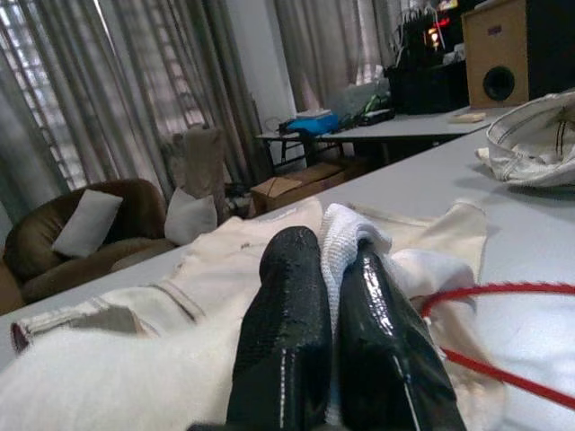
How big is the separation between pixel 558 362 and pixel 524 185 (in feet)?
1.107

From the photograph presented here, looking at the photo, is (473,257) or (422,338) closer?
(422,338)

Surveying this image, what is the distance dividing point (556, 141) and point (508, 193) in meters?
0.112

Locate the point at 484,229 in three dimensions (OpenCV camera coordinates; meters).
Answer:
(0.242, 0.014, 0.455)

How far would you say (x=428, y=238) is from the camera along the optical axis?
18.00 inches

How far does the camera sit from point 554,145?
0.567 m

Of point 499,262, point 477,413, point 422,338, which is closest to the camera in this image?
point 422,338

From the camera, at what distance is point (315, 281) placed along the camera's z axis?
0.069 m

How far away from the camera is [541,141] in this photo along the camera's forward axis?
582 millimetres

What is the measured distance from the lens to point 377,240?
0.289 feet

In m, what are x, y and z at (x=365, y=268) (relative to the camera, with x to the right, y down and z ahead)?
(0.015, 0.010, 0.072)

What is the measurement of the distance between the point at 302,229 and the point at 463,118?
119.3 cm

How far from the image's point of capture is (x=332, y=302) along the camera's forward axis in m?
0.069

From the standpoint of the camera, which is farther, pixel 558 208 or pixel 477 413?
pixel 558 208

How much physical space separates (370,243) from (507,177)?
572mm

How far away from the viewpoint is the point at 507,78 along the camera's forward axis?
1.120 m

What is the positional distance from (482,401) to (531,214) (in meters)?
0.351

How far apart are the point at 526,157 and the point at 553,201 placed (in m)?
0.097

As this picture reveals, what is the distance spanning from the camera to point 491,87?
1173mm

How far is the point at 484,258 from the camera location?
420 mm

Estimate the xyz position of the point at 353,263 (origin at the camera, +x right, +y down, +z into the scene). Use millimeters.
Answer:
(13, 9, 76)

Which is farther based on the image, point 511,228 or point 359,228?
point 511,228

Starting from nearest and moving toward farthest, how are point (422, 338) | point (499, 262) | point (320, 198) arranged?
1. point (422, 338)
2. point (499, 262)
3. point (320, 198)
